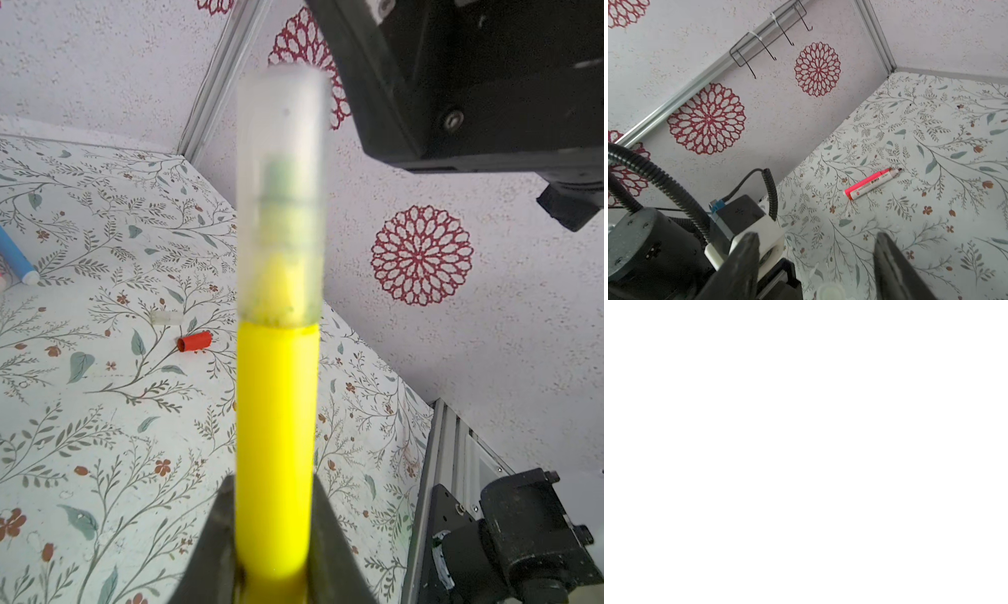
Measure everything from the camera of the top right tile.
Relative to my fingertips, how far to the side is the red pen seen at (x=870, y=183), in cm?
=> 12.5 right
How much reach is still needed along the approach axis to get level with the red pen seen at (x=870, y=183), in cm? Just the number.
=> 32.0
